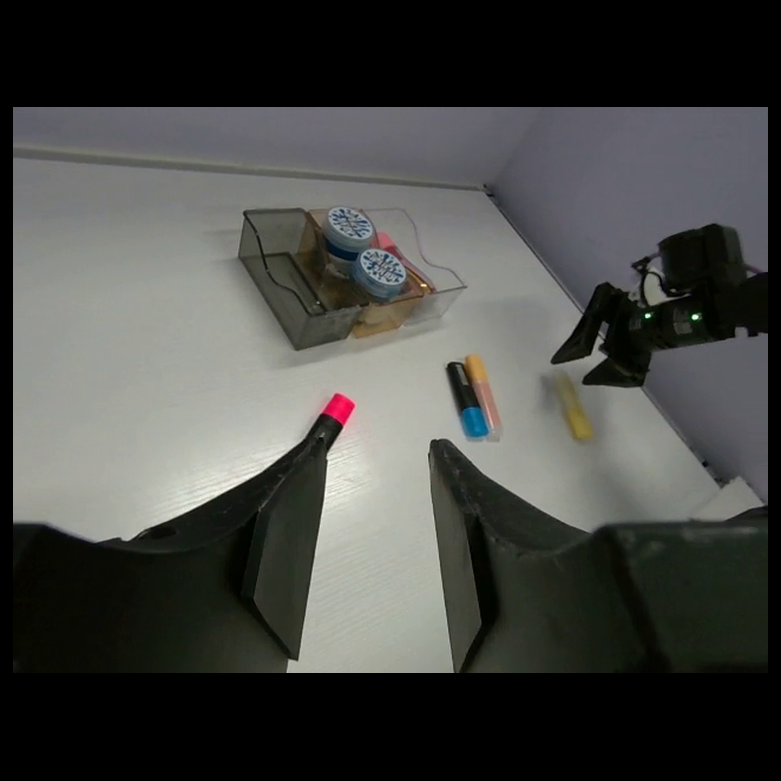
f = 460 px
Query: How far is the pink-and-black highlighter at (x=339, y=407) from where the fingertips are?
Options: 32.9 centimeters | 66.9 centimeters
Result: 32.9 centimeters
